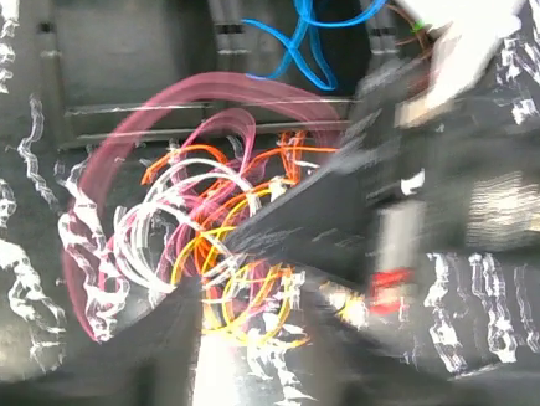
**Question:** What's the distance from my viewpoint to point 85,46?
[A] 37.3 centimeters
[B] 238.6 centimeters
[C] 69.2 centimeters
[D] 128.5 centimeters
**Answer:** [A] 37.3 centimeters

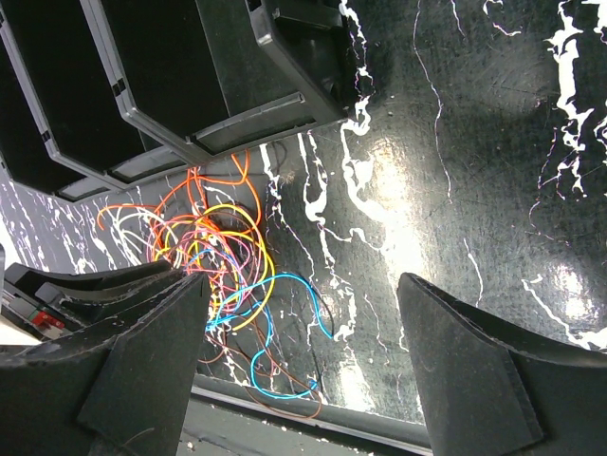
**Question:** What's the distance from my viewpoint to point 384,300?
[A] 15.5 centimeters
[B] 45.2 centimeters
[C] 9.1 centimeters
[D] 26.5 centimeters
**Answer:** [D] 26.5 centimeters

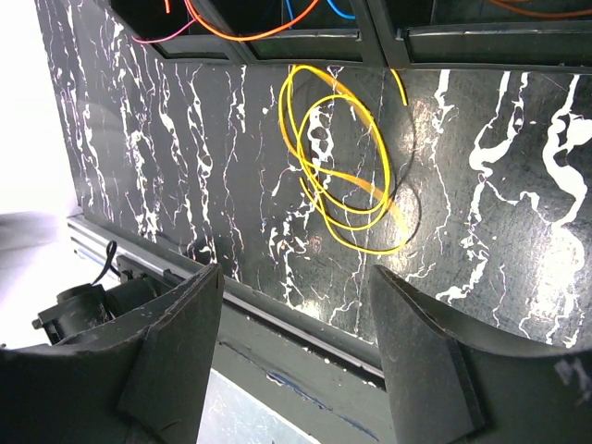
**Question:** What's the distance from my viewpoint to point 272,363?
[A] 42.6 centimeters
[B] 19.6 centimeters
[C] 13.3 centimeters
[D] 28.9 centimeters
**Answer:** [A] 42.6 centimeters

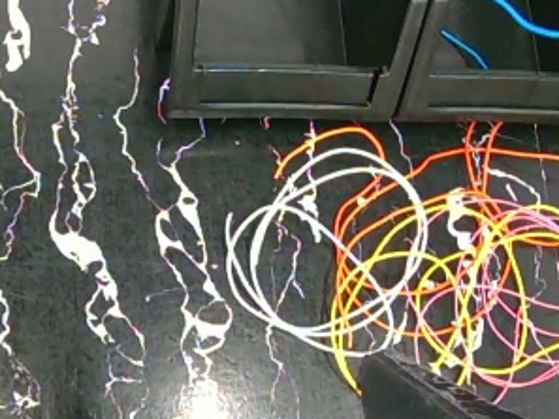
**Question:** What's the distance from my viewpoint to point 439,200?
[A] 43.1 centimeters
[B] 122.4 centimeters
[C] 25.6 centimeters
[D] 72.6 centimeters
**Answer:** [A] 43.1 centimeters

